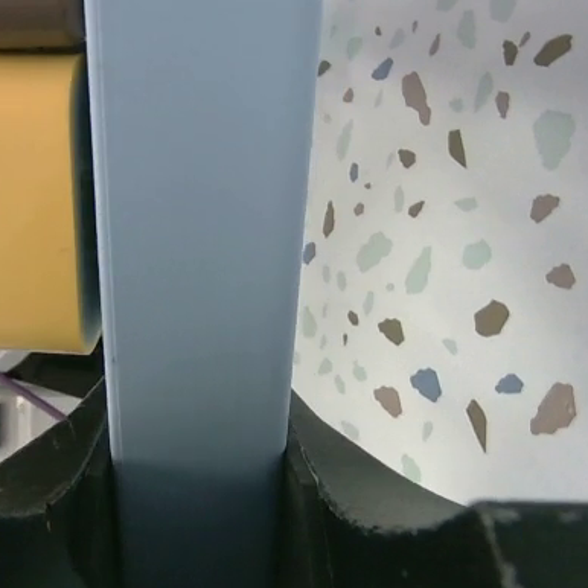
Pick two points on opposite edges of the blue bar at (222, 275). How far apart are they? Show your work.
Actual span ≈ 2.7 cm
Edges: (101, 275), (299, 275)
Apparent span = 299 - 101 = 198 px
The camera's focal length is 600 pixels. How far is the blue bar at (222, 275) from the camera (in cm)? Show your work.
Depth = focal length * actual span / apparent span = 600 * 2.7 / 198 = 8.2 cm
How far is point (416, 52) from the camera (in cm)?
26.1
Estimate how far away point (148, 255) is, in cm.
8.0
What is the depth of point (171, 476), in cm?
9.5
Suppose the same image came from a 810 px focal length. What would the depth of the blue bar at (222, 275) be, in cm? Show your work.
Depth = focal length * actual span / apparent span = 810 * 2.7 / 198 = 11.0 cm
